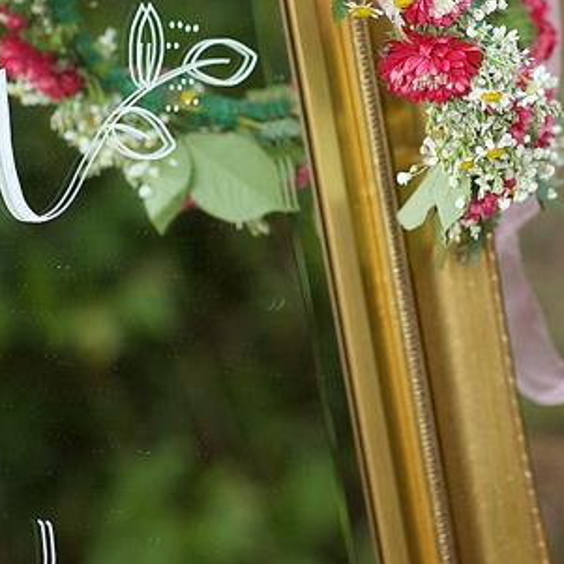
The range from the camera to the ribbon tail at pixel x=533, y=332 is 38.9 in.
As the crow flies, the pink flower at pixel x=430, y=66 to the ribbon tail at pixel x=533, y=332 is 8.5 in.
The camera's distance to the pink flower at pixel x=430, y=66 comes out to 32.3 in.
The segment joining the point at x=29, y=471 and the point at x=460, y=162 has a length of 7.8 in.
